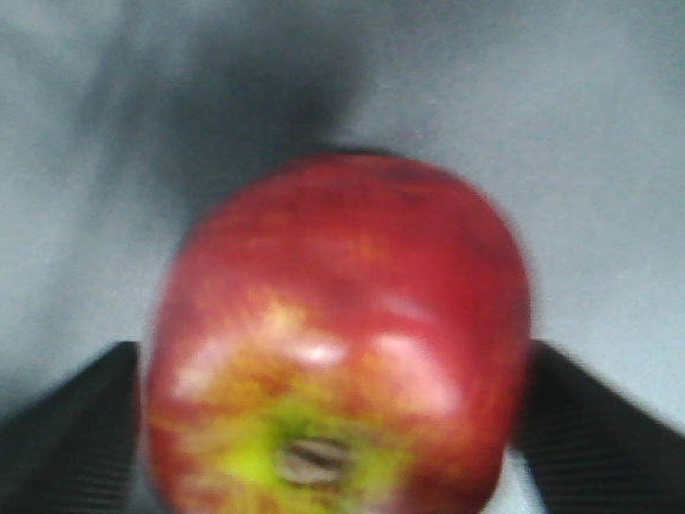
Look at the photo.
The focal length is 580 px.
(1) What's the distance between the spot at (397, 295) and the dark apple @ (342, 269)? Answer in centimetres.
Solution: The spot at (397, 295) and the dark apple @ (342, 269) are 1 cm apart.
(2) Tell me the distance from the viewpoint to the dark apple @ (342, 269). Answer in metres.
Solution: Relative to the camera, the dark apple @ (342, 269) sits at a depth of 0.09 m.
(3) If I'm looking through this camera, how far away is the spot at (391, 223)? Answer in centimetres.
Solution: The spot at (391, 223) appears at a camera distance of 10 cm.
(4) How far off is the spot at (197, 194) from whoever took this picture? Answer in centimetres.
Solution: The range from the camera to the spot at (197, 194) is 15 cm.
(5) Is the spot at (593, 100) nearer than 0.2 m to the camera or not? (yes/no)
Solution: yes
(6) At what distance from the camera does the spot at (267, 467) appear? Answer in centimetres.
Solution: In this image, the depth of the spot at (267, 467) is roughly 10 cm.
